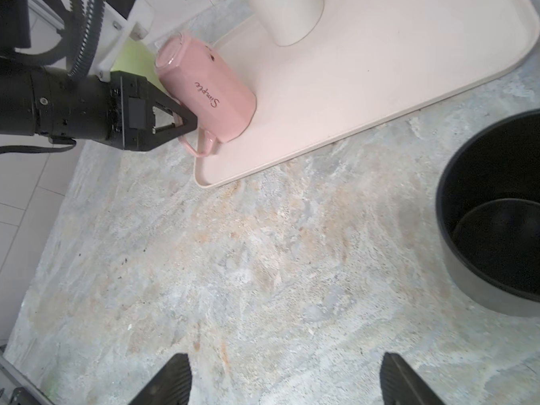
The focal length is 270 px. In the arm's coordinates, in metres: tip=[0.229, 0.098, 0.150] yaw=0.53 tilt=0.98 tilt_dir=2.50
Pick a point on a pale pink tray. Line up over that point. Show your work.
Pale pink tray: at (429, 25)
Where the gripper would land: (381, 349)
Error right in the picture ≈ 0.087 m
Error up in the picture ≈ 0.278 m
Picture right, in the arm's axes = (cos(yaw), sin(yaw)) = (cos(0.53), sin(0.53)) = (0.863, 0.506)
Picture up, in the arm's axes = (-sin(yaw), cos(yaw)) = (-0.506, 0.863)
Move = error right * picture right + error up * picture up = 0.087 * (0.863, 0.506) + 0.278 * (-0.506, 0.863) = (-0.066, 0.284) m
New position = tip + move = (0.229, 0.098) + (-0.066, 0.284) = (0.163, 0.382) m
Length of the move = sqrt((-0.066)^2 + 0.284^2) = 0.292 m
Lined up before moving (within 0.02 m)? 0.292 >= 0.02, so no
